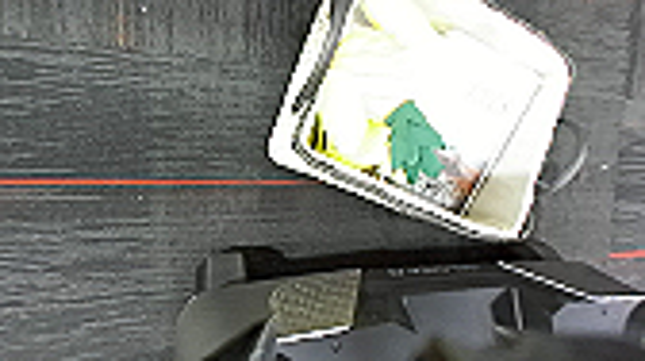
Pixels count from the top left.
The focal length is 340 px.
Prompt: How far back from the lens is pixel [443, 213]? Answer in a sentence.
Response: The camera is separated from pixel [443, 213] by 19.0 inches.

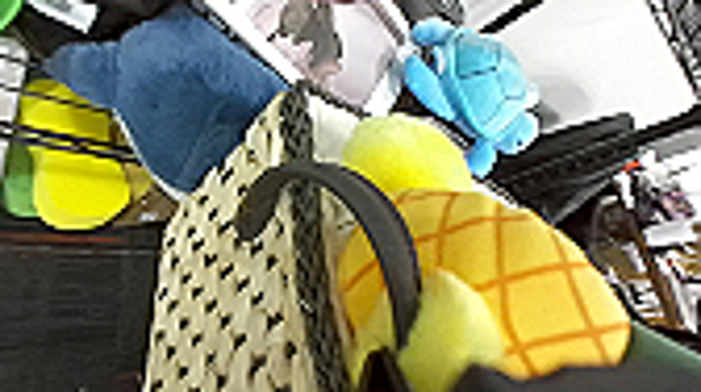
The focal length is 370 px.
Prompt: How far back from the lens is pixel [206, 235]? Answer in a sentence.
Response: The camera is separated from pixel [206, 235] by 6.7 inches.

